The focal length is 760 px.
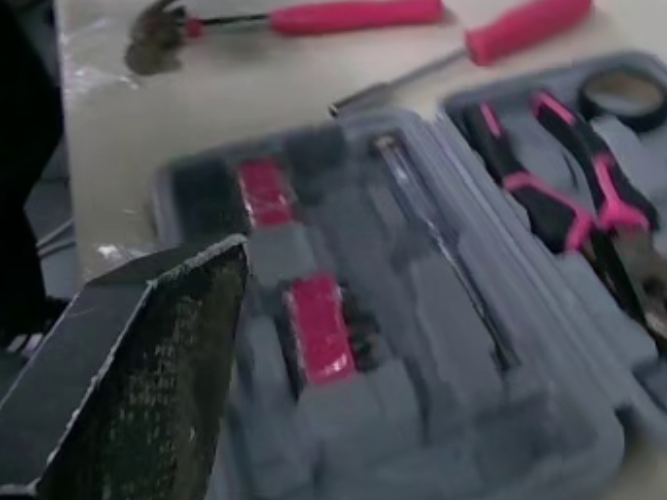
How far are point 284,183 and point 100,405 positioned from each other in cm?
26.9

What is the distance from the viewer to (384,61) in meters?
0.42

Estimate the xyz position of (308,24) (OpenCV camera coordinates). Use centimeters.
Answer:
(-1.5, -13.3, 44.5)

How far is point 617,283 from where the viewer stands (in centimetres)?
26.1

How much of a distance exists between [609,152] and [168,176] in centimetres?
18.9

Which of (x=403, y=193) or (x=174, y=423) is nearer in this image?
(x=174, y=423)

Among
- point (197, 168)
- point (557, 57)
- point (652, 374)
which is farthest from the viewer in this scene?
point (557, 57)

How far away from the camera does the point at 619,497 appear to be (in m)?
0.22

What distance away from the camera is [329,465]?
0.24 meters

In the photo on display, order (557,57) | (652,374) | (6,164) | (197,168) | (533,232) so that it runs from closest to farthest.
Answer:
(652,374)
(533,232)
(197,168)
(557,57)
(6,164)

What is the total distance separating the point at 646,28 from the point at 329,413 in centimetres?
31.5

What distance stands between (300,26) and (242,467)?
0.929ft

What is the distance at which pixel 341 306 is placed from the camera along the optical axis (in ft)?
0.89

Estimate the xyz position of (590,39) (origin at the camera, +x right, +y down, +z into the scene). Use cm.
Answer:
(14.7, -12.2, 41.8)

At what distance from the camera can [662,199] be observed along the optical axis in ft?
0.95

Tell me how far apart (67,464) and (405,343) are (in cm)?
20.6

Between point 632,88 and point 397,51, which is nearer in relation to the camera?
point 632,88

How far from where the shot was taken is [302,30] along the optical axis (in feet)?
1.47

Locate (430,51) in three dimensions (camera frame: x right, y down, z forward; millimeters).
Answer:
(55, -114, 426)

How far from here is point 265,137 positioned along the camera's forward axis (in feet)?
1.14

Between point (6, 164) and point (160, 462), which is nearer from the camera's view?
point (160, 462)

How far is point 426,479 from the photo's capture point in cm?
23.1

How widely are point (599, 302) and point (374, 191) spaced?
0.11 metres
